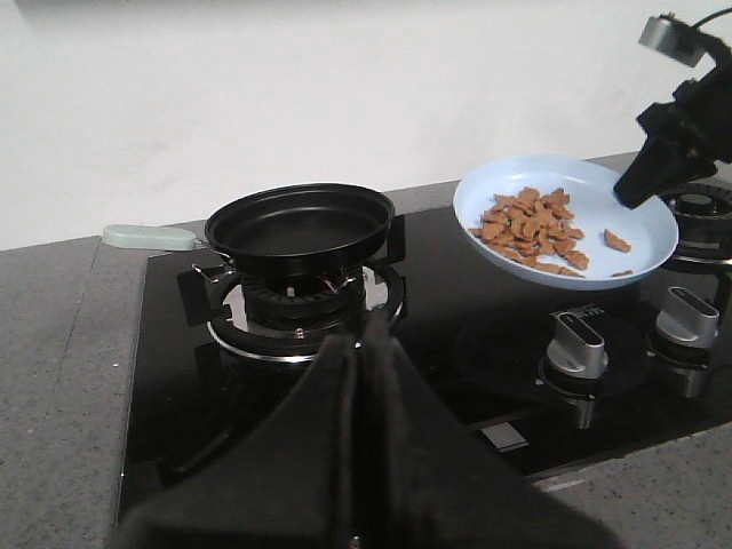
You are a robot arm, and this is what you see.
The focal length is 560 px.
Operator: Estimate the camera's range to the point at x=410, y=340.
Robot: 0.460 meters.
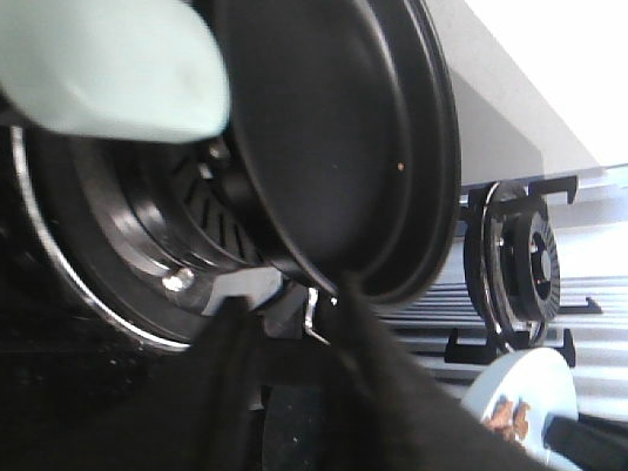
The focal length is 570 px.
Operator: Estimate the camera's range to the point at x=244, y=181.
Robot: 0.165 meters.
